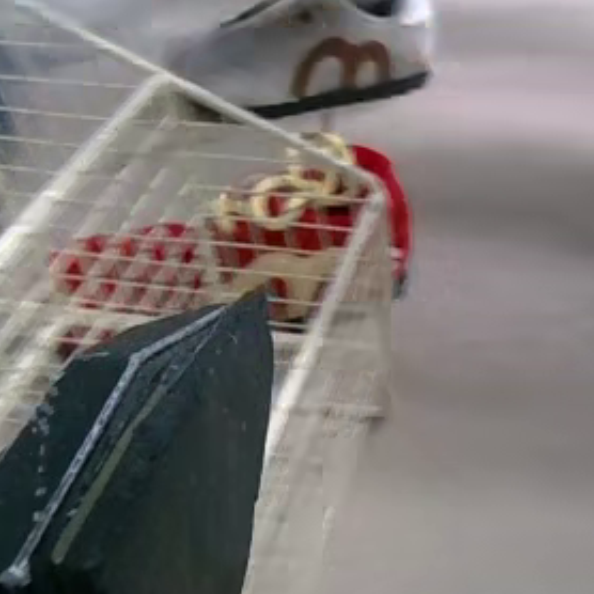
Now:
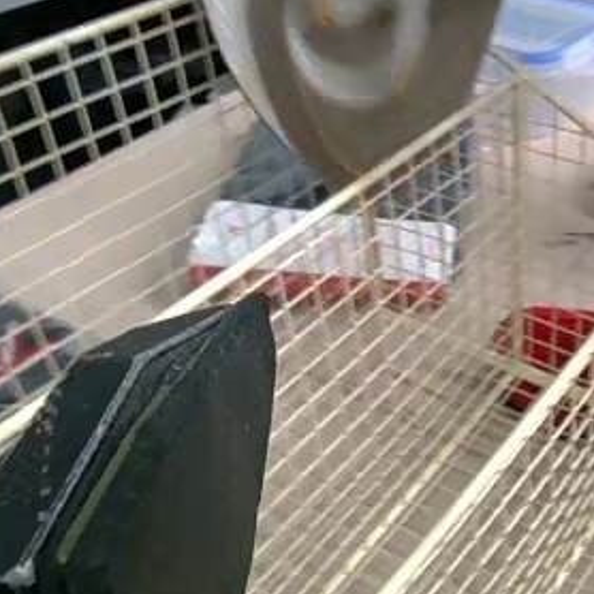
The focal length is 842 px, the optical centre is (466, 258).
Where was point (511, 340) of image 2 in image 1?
[56, 285]
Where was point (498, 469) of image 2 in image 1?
out of view
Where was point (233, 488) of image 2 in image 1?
on the gripper
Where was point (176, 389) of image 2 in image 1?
on the gripper
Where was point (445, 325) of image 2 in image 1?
out of view
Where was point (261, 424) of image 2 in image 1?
on the gripper
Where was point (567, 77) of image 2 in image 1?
out of view
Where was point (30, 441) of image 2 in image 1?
on the gripper
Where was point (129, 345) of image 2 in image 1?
on the gripper
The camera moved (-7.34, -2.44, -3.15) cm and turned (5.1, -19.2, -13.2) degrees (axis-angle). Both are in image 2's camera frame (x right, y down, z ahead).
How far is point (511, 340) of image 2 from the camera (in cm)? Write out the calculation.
Match in image 1: (56, 285)
Lens distortion: small
Without the rotation = (56, 285) rotated by (-5.1, 19.2, 13.2) degrees = (359, 299)
Parallax in x = 359 − 511 = -152 px
Pixels from centre = 359 − 466 = -107 px
Depth = (focal length × move right − pixels from centre × move ahead) ÷ parallax = (842 × (-7.34) − (-107) × (-3.15)) ÷ (-152) = (-6180.28 − 337.05) ÷ (-152) = -6517.33 ÷ (-152) = 42.9 cm
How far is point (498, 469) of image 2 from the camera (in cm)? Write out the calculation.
Match in image 1: out of view, so can't triangulate
Depth by eye ≈ 20.1 cm
